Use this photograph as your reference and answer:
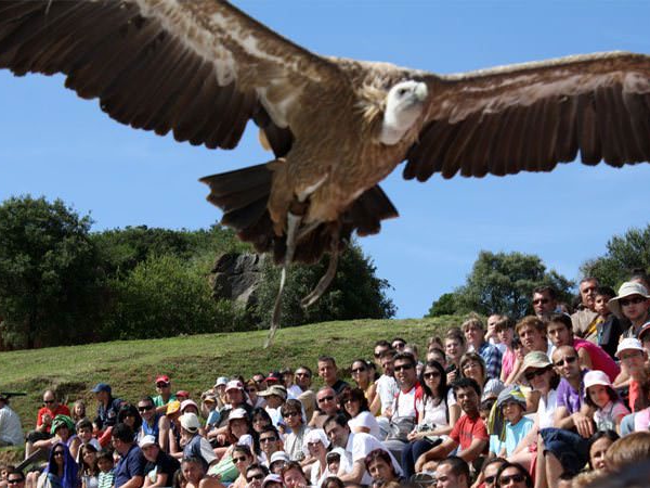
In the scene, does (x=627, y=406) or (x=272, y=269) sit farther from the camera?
(x=272, y=269)

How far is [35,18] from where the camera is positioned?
199 inches

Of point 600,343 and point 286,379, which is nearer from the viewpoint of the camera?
point 600,343

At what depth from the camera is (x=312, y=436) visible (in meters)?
7.78

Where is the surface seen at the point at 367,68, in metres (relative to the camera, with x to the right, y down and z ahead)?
(0.24, -0.98, 5.18)

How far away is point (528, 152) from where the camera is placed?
6.36 m

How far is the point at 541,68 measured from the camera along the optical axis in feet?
19.3

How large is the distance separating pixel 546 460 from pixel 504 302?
126 feet

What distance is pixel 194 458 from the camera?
27.6 feet

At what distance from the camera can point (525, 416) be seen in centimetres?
639

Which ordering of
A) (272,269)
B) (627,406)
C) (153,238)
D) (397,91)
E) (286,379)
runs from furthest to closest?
(153,238), (272,269), (286,379), (627,406), (397,91)

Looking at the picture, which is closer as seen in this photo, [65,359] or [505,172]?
[505,172]

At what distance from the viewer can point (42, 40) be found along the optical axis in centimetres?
509

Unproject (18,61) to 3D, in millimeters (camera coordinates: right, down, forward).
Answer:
(-1651, -985, 5035)

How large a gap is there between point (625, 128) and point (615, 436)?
231 centimetres

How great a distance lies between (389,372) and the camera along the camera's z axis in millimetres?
9080

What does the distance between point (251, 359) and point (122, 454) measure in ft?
40.0

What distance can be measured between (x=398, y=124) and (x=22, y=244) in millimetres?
38836

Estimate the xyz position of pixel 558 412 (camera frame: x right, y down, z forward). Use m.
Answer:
(1.47, 1.06, 5.79)

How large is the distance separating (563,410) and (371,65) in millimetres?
2479

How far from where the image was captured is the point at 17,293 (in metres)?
39.7

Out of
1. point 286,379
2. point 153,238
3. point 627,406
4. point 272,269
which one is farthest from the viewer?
point 153,238

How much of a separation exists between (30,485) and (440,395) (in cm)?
678
